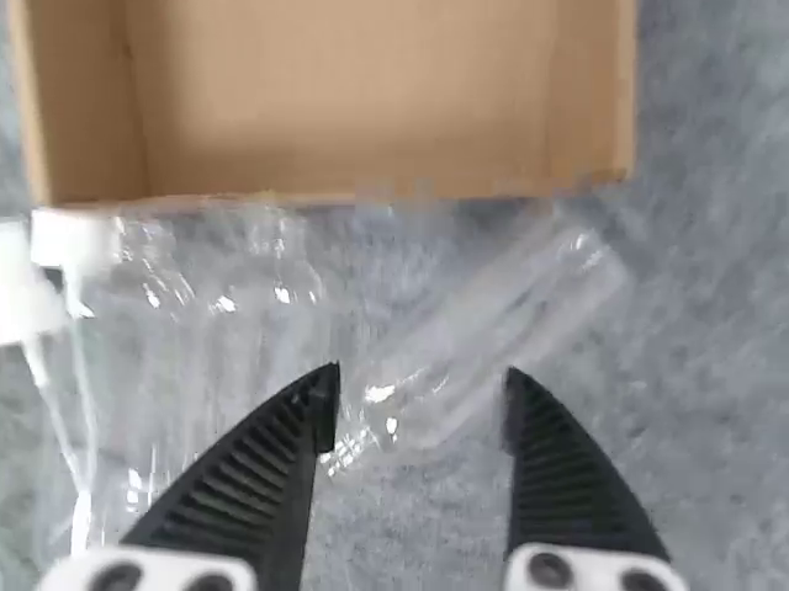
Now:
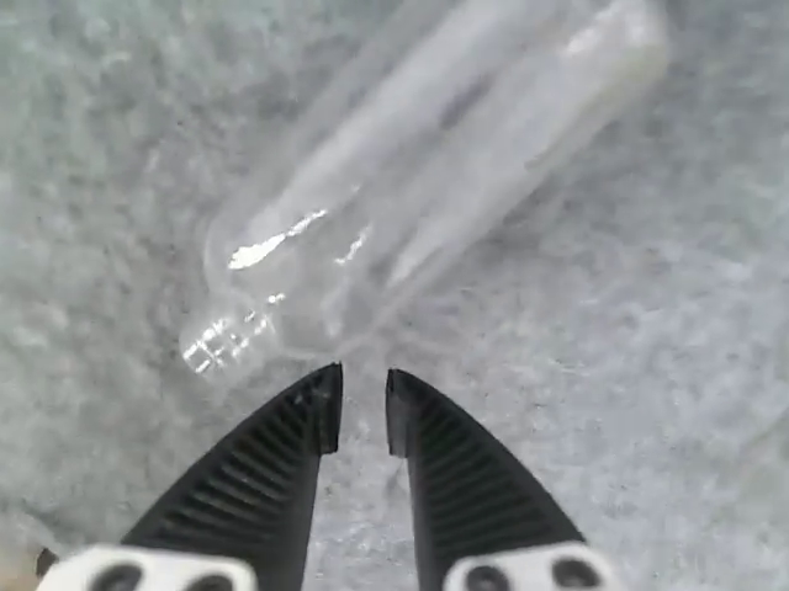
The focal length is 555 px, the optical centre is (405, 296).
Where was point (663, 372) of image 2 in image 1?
out of view
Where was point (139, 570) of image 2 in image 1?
on the gripper
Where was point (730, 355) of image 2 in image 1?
out of view
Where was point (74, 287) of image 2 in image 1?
hidden
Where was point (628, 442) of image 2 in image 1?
out of view
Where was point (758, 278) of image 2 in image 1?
out of view
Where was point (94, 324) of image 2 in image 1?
hidden
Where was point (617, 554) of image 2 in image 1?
out of view
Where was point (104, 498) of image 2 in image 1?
out of view
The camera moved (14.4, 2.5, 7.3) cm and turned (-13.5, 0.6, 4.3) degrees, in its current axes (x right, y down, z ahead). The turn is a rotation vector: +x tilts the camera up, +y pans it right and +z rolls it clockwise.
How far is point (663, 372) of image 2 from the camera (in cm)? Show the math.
Same point in image 1: out of view, so can't triangulate
Depth ≈ 15.5 cm
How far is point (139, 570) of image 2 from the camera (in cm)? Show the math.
Same point in image 1: it moves with the camera, so can't triangulate
Depth ≈ 7.2 cm
